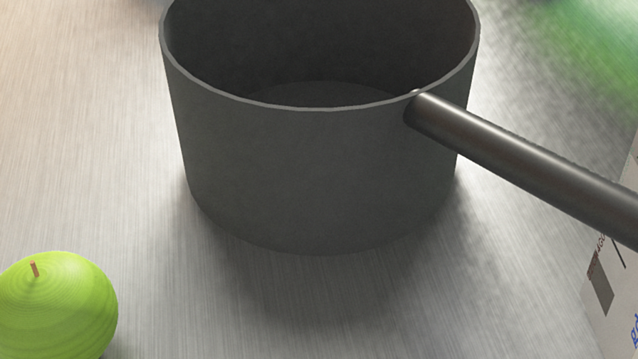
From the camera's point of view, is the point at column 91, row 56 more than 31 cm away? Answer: yep
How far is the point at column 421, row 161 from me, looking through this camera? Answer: 44.2 cm
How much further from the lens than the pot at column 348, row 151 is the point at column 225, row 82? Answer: 15.9 cm
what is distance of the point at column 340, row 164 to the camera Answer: 41.7 cm
